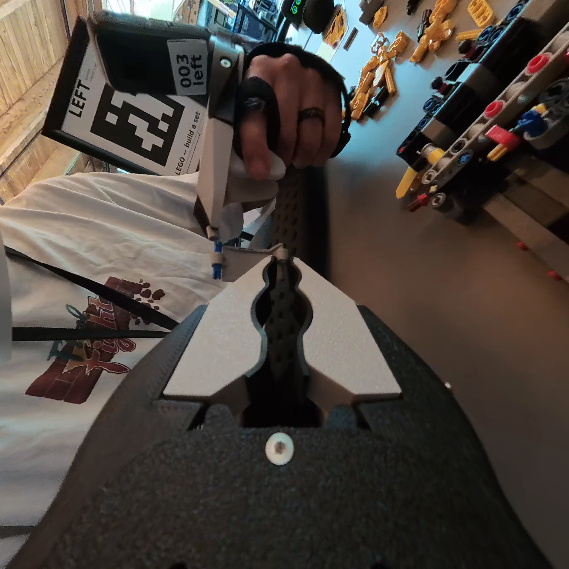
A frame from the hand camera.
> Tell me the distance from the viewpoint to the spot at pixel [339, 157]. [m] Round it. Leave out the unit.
0.27
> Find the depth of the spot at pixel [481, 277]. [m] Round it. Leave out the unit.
0.11
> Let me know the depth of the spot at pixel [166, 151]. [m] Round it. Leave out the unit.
0.57
